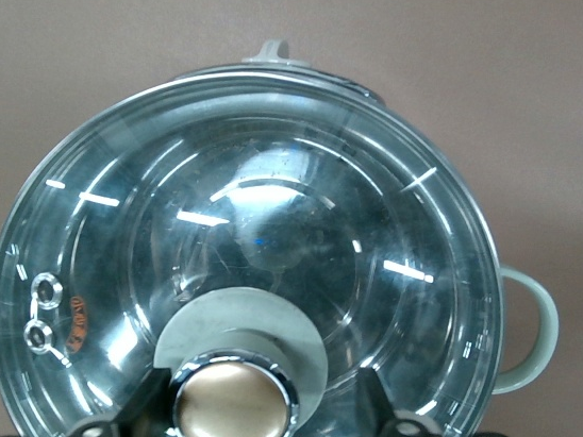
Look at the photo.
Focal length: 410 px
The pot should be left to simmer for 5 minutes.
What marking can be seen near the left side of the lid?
Small orange-red lettering
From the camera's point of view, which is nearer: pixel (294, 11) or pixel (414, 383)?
Pixel (414, 383)
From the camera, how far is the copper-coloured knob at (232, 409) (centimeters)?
Around 13.8 cm
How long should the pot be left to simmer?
It should be left to simmer for 5 minutes.
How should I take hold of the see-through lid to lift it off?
Grip it by the knob in the middle and lift it gently, since it may be breakable.
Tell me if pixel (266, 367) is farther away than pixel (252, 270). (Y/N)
N
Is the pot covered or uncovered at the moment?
It is covered by a transparent lid.
